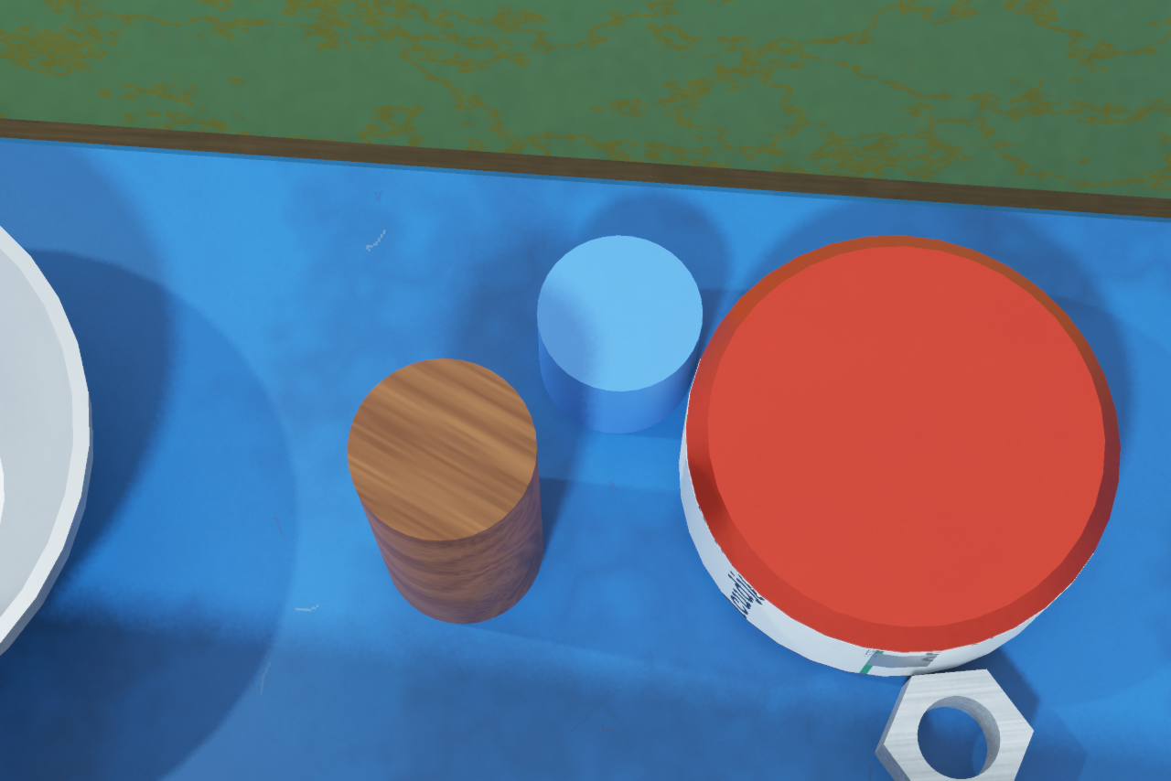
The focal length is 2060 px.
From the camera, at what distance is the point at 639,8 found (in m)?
1.093

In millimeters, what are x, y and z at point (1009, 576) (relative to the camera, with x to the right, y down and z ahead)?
(80, 35, 390)

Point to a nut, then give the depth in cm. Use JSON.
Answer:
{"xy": [965, 698], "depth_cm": 40.5}

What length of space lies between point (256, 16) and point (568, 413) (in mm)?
754

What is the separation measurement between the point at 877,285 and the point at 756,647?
3.07 inches

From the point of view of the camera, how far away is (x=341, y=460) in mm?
432

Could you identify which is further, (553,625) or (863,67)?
(863,67)

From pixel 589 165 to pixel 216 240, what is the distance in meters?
0.844

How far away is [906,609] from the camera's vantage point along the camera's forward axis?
38.8 centimetres

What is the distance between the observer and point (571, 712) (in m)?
0.416

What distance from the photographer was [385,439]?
358 millimetres

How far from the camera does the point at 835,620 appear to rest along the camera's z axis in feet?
1.274

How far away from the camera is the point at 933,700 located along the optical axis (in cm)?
40.4

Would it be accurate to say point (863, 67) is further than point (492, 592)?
Yes

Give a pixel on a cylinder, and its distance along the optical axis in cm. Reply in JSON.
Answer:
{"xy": [450, 487], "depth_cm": 35.5}

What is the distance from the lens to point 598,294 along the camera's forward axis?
412 mm

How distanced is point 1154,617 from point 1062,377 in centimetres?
5.9

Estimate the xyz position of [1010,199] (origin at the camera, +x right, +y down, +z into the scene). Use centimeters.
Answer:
(26.4, -11.8, 127.5)
